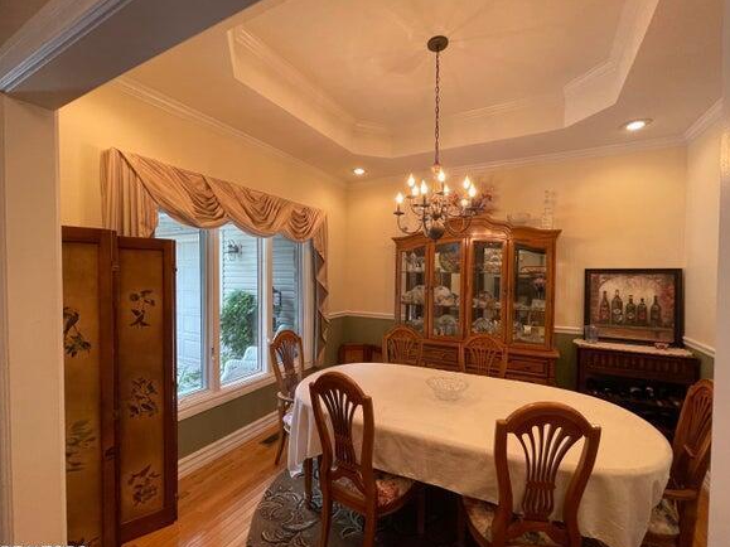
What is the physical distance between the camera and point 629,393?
2777 millimetres

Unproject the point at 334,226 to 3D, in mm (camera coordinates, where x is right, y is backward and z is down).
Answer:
(-360, -4105, -557)

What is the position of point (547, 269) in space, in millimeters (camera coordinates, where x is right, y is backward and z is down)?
(1644, -3124, -37)

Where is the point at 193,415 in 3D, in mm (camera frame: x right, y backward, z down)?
(-1285, -2566, 1064)

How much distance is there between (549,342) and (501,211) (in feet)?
4.45

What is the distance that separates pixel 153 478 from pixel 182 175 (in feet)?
6.14

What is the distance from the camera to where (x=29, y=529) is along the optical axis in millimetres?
1139

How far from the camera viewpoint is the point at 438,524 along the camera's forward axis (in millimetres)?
2035

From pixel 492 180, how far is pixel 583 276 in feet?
4.16

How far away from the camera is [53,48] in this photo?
2.98 feet

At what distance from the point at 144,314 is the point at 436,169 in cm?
190

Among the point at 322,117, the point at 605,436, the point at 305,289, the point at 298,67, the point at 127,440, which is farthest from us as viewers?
the point at 305,289

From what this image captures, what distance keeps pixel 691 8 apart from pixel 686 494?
2.07 m

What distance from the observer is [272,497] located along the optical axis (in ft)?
7.44

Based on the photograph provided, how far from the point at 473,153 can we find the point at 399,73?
1.17 meters

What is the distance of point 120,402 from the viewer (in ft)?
5.83

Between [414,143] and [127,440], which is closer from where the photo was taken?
[127,440]

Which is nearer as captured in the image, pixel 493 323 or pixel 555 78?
pixel 555 78

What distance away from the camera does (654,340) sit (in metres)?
2.88

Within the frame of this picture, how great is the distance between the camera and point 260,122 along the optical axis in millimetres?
2703

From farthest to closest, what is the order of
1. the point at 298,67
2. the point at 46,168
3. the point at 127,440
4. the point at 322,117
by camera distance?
the point at 322,117
the point at 298,67
the point at 127,440
the point at 46,168

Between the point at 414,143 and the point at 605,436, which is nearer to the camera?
the point at 605,436

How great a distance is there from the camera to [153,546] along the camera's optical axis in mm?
1846
